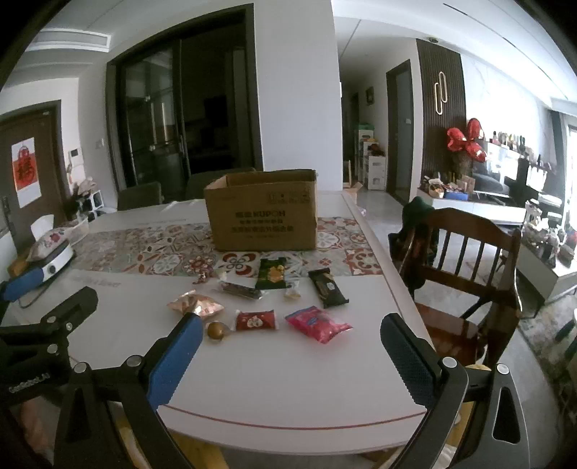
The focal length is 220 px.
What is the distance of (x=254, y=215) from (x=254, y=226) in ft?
0.081

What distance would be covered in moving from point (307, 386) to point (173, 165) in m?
2.048

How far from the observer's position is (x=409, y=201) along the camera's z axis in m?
2.660

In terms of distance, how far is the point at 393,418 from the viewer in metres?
0.165

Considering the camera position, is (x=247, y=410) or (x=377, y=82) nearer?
(x=247, y=410)

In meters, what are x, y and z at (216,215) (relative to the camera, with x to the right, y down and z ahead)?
(-0.159, -0.070, 0.449)

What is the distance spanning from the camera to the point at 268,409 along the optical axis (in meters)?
0.192

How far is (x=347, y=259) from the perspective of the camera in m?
0.442

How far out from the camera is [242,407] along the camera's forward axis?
193 millimetres

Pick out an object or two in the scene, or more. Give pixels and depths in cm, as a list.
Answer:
- round brown sweet (215, 330): 28.1 cm
- rose-gold pack (197, 305): 29.5 cm
- green pack (272, 274): 39.4 cm
- white table (289, 379): 22.6 cm
- black bar (328, 289): 35.2 cm
- open cardboard box (263, 217): 44.3 cm

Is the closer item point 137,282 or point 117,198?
point 137,282

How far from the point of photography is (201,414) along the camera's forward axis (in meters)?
0.180

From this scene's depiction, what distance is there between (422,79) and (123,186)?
135.02 inches

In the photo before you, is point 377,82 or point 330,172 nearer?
point 330,172

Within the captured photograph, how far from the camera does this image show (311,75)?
4.033ft

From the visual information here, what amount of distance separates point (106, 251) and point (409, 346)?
81.9cm

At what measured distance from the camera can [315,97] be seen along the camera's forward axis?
1.313m

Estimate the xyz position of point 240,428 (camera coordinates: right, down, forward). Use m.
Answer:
(-0.054, 0.187, 0.170)
